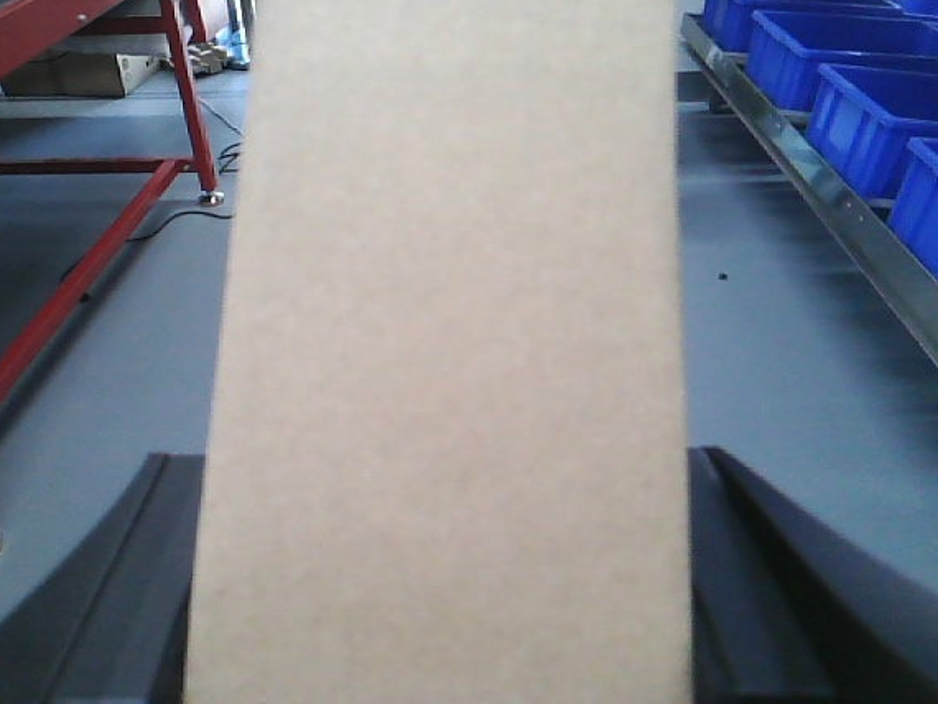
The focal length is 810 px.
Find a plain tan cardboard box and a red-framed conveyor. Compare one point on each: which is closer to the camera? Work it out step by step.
Plain tan cardboard box: at (450, 311), depth ≈ 7.9 cm
Red-framed conveyor: at (13, 30), depth ≈ 152.1 cm
Depths: 7.9 < 152.1
Answer: plain tan cardboard box
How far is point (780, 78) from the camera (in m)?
2.053
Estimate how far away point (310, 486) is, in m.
0.076
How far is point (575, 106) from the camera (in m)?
0.083
